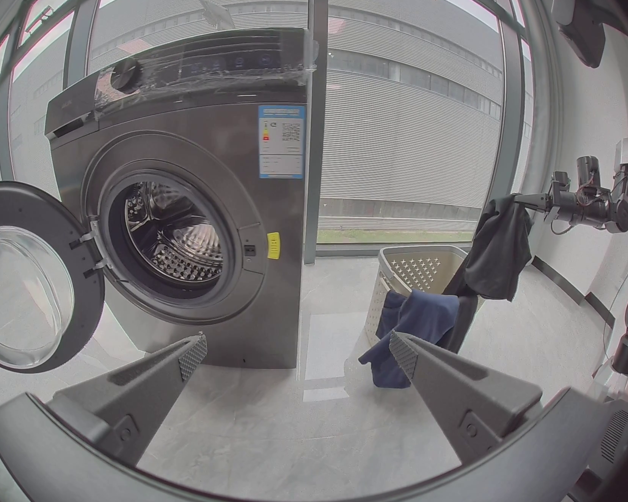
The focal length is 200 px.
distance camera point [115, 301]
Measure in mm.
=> 395 millimeters
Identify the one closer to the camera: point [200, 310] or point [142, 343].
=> point [200, 310]
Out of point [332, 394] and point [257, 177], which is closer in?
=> point [257, 177]
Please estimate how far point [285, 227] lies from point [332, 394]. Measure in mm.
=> 551 millimeters
